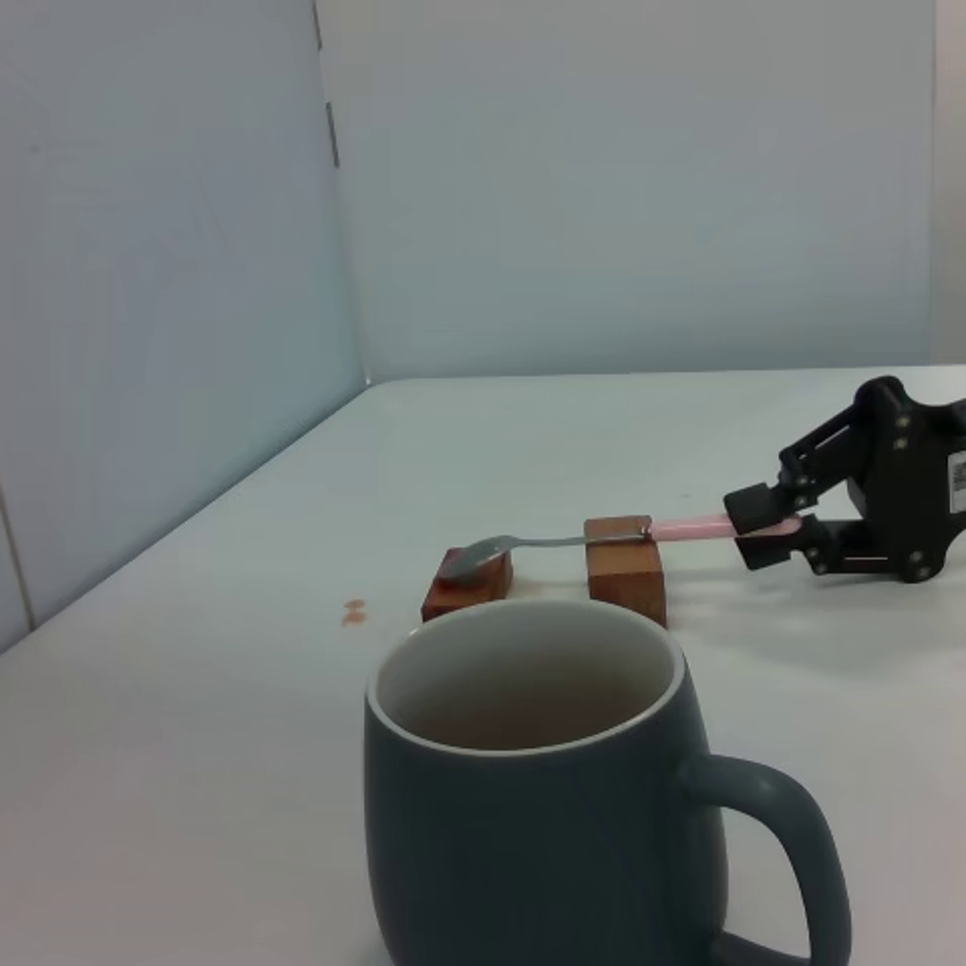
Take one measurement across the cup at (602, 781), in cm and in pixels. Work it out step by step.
Real span ~ 10.1 cm
Edge pixels: (365, 781), (795, 781)
Apparent span = 795 - 365 = 430 px
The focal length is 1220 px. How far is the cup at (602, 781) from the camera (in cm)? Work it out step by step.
Depth = focal length * real span / apparent span = 1220 * 10.1 / 430 = 28.7 cm
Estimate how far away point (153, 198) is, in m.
0.681
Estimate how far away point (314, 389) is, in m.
0.859
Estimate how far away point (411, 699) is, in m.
0.325
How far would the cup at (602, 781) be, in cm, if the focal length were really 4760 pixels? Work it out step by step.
Depth = focal length * real span / apparent span = 4760 * 10.1 / 430 = 111.8 cm
